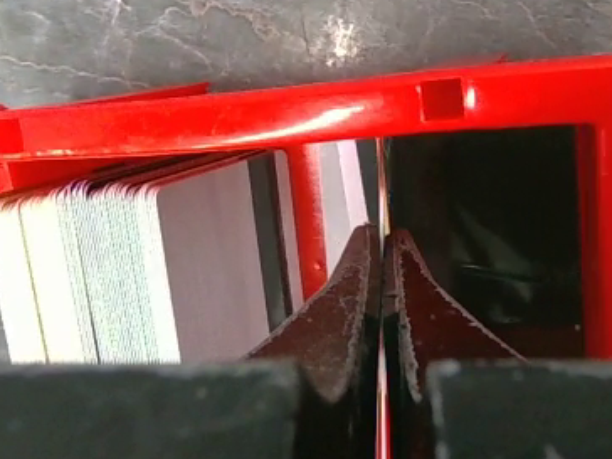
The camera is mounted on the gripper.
1. I'd like the distance from the camera to point (x=505, y=103). [cm]
10.4
2. Tell me the distance from the viewpoint to point (x=409, y=348). [cm]
8.3
3. So which is further, point (x=318, y=284) or point (x=333, y=337)?
point (x=318, y=284)
